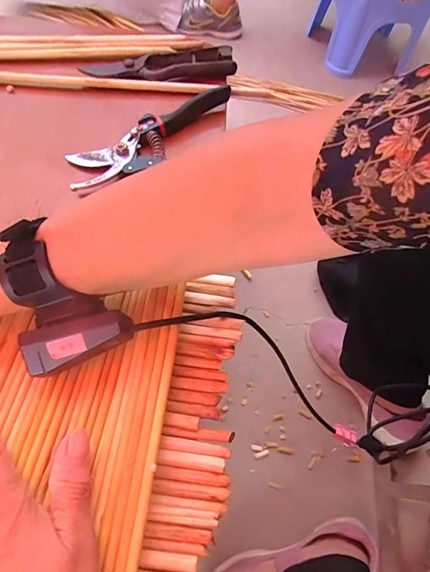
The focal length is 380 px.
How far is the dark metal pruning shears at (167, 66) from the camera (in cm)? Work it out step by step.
Opposite edges: (82, 73), (236, 63)
Real size parallel to the image plane ≈ 19.7 cm
Size in the image = √((236 − 82)² + (73 − 63)²) = 154 px
Depth = focal length × real size ÷ size in the image = 380 × 19.7 ÷ 154 = 48.6 cm
